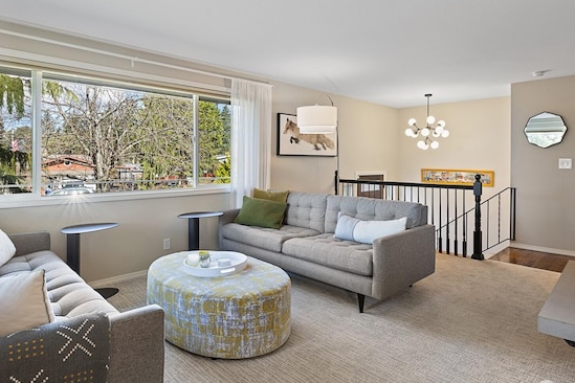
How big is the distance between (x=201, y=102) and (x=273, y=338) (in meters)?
3.16

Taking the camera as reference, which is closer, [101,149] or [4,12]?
[4,12]

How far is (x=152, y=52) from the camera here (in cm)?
382

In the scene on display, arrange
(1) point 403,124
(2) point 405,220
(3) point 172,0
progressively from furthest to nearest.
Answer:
(1) point 403,124
(2) point 405,220
(3) point 172,0

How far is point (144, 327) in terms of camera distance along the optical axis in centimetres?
137

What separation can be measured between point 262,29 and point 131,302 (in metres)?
2.68

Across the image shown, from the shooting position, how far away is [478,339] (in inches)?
94.1

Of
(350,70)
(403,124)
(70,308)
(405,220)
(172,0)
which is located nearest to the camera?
(70,308)

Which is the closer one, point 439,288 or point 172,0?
point 172,0

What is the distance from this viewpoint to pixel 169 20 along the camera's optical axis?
9.55 ft

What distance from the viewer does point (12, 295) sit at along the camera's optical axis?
1.20m

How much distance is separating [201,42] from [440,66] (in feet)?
9.32

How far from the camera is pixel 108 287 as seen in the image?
350 cm

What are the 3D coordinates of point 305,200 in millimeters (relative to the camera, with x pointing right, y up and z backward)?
(213, -101, -4090)

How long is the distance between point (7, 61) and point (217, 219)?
8.33 feet

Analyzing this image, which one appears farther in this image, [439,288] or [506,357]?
[439,288]

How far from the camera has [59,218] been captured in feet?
10.9

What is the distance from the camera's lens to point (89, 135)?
3.58m

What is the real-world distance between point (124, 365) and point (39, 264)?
179cm

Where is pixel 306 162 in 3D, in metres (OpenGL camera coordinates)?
(0.31, 0.47, -5.65)

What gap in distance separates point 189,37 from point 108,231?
210 centimetres

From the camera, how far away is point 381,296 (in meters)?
2.71

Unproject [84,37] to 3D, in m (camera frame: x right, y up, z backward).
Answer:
(-1.93, 1.47, -3.33)
